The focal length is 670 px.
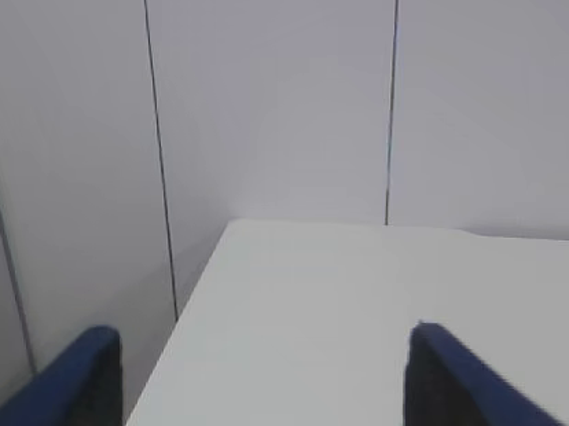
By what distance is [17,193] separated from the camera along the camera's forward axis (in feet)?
4.08

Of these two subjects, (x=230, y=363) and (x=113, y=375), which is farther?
(x=230, y=363)

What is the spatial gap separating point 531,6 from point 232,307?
0.61 metres

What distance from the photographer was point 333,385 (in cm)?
80.7

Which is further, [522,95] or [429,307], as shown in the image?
[522,95]

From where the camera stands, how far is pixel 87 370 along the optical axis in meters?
0.10

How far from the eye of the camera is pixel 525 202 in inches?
44.95

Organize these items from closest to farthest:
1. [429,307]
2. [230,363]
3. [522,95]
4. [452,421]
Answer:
[452,421] → [230,363] → [429,307] → [522,95]

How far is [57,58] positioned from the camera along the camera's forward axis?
44.13 inches

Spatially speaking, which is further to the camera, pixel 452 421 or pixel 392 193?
pixel 392 193

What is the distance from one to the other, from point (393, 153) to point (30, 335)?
0.84 meters

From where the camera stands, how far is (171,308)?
1321 millimetres

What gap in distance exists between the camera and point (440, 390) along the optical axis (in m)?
0.10

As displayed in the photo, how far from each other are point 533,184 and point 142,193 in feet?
2.20

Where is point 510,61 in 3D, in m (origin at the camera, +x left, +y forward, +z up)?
(-0.341, 1.040, 0.230)

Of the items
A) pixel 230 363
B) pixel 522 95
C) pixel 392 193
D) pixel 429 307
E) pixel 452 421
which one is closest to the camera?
pixel 452 421

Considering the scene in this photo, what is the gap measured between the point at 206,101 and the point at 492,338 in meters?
0.58

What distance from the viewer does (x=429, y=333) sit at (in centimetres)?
11.2

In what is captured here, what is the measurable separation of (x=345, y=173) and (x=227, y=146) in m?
0.21

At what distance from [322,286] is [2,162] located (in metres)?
0.64

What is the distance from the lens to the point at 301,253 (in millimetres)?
1112

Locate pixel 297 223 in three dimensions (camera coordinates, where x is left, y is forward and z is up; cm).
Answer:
(-2.3, 121.3, -1.8)

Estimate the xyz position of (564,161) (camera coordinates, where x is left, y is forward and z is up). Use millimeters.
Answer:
(-443, 1103, 83)
